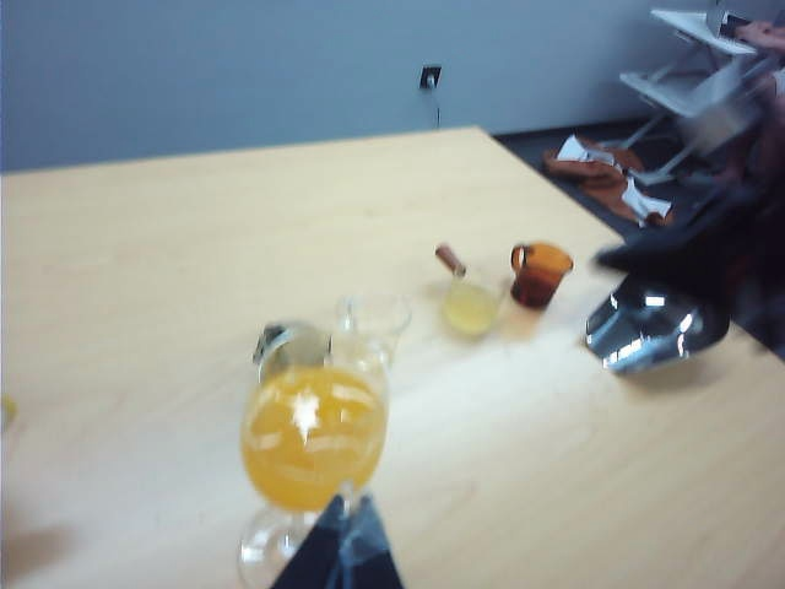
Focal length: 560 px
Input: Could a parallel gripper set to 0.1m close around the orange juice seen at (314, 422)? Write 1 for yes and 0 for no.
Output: 1
